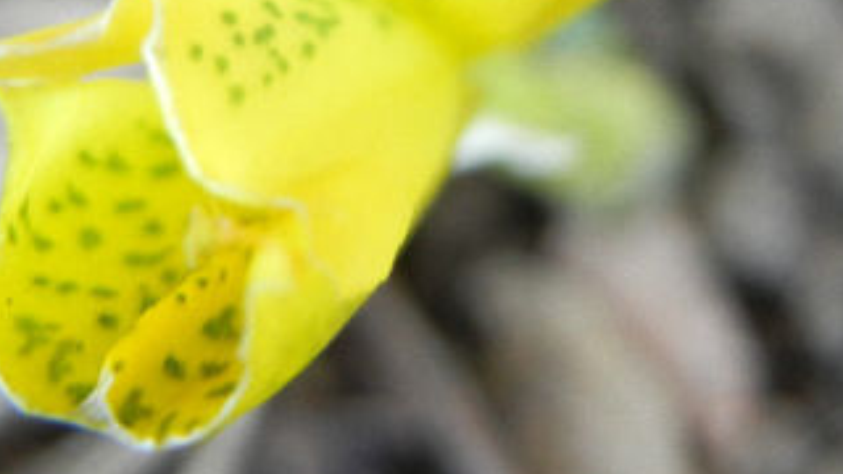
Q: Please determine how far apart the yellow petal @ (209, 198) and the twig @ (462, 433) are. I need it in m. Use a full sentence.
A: A straight line from the yellow petal @ (209, 198) to the twig @ (462, 433) would be 0.038 m long.
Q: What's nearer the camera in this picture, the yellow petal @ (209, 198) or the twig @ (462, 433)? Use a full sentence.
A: Measured from the camera, the closer of the yellow petal @ (209, 198) and the twig @ (462, 433) is the yellow petal.
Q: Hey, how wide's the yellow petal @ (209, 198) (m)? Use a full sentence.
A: A grasp on the yellow petal @ (209, 198) requires a jaw opening of about 0.011 m.
